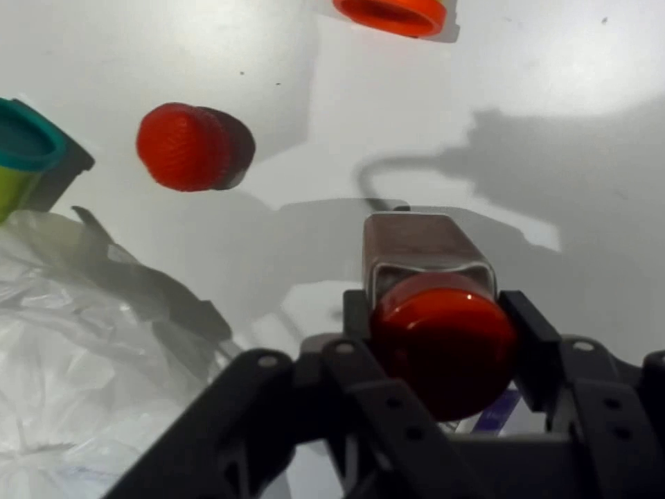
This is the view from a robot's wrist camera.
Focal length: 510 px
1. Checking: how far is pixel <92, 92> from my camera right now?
About 27.8 centimeters
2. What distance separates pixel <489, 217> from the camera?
About 28.4 centimeters
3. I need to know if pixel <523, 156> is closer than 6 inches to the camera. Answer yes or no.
No
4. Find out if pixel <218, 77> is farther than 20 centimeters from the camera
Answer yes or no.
Yes
